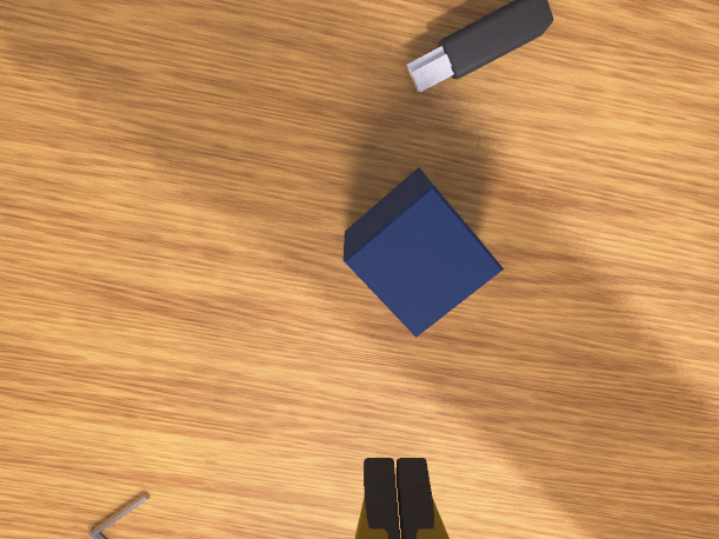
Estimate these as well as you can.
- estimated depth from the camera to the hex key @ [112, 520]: 28.8 cm
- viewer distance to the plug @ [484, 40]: 20.2 cm
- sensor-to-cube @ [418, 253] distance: 19.7 cm
